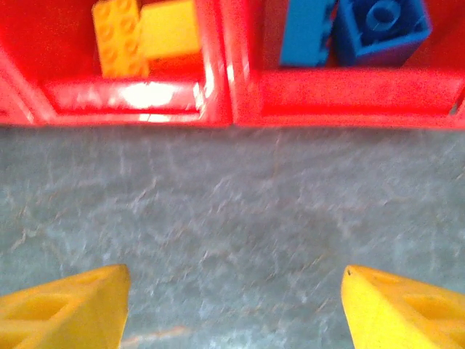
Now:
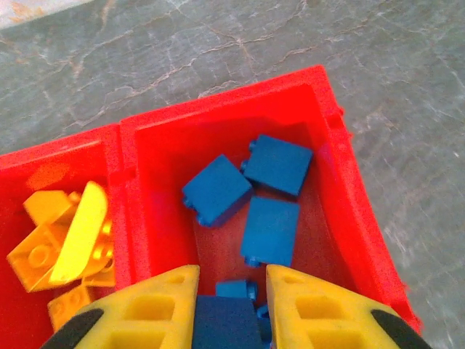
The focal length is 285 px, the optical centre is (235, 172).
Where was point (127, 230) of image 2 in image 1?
out of view
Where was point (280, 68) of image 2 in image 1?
out of view
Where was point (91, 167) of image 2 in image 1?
out of view
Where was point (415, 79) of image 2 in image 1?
out of view
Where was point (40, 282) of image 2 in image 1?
out of view
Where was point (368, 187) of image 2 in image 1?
out of view
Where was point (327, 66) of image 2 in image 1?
out of view
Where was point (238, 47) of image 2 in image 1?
out of view
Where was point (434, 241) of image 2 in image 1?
out of view
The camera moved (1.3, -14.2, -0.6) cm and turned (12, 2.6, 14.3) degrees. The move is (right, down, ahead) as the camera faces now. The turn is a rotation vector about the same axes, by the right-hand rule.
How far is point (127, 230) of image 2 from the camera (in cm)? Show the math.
In image 1: out of view, so can't triangulate
Estimated depth ≈ 14.6 cm
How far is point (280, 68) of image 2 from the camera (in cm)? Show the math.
In image 1: out of view, so can't triangulate
Estimated depth ≈ 24.5 cm
